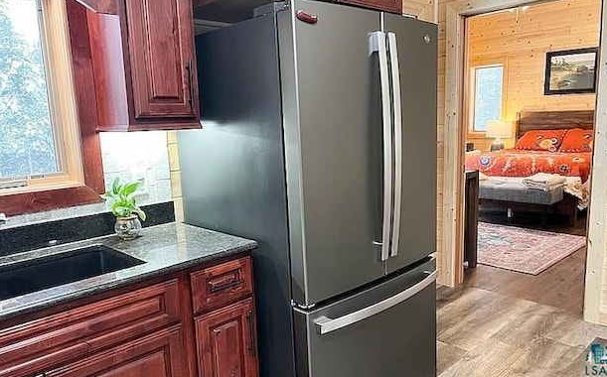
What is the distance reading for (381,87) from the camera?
1693 millimetres

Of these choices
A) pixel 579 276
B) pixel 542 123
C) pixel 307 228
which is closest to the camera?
pixel 307 228

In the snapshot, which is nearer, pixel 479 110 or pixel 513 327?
pixel 513 327

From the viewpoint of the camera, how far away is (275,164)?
1618 mm

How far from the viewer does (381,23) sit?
1708mm

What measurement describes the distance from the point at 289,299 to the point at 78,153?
1074 millimetres

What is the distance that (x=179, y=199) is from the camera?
219 centimetres

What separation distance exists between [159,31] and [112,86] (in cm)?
27

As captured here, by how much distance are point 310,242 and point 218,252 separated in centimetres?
34

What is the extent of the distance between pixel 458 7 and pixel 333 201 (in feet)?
7.56

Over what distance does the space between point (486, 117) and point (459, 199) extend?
4973 millimetres

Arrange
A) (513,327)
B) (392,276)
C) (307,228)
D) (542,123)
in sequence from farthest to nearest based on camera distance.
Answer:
(542,123) > (513,327) > (392,276) > (307,228)

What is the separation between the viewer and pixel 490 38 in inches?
294

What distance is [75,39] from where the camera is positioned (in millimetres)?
1838

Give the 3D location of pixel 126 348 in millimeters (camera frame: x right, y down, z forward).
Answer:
(-559, 507, 1441)

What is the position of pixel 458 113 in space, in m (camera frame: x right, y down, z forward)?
(1.13, -0.55, 3.33)

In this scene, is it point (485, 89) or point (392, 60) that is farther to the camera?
point (485, 89)

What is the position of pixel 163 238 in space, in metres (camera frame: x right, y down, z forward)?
(-0.58, 0.21, 1.88)

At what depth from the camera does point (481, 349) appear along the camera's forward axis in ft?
8.62

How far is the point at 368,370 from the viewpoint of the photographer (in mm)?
1863

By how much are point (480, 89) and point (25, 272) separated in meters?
7.66

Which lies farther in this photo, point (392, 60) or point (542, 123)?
point (542, 123)

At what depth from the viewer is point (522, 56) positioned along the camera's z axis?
283 inches
